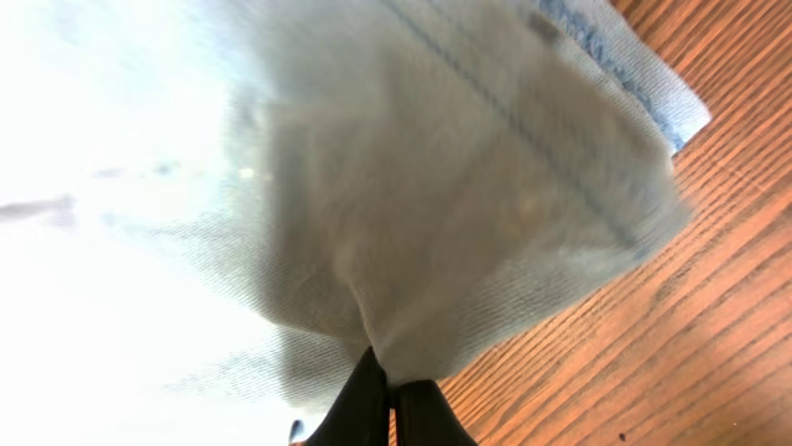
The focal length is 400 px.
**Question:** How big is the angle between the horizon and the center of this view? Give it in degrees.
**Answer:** 64

